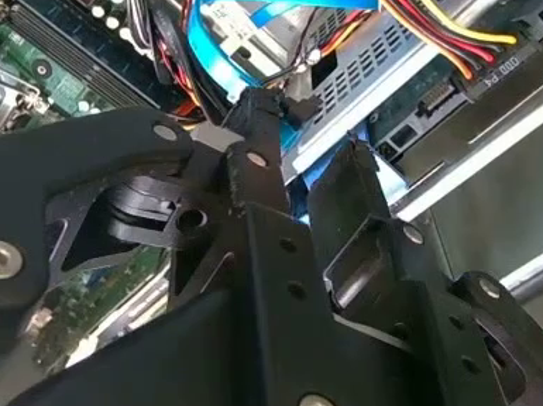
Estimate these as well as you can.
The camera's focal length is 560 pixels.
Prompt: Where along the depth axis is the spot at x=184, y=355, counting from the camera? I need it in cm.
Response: around 7.1 cm

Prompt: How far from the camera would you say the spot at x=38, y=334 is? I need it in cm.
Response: around 41.5 cm

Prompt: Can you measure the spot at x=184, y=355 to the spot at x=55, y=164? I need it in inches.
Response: around 1.4 in

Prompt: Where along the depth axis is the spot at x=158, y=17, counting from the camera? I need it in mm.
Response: around 248 mm

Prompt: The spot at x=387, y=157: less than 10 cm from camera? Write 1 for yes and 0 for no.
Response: 0

